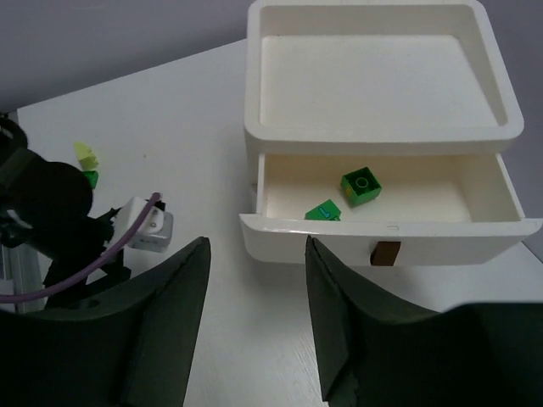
**Question:** If I poke the drawer at column 451, row 208 on its right side, will it slide toward the centre of the photo?
**Answer:** yes

**Question:** For a grab at the centre of this view, which way would the grab be too far relative to the drawer at column 451, row 208, right or left?
**Answer:** left

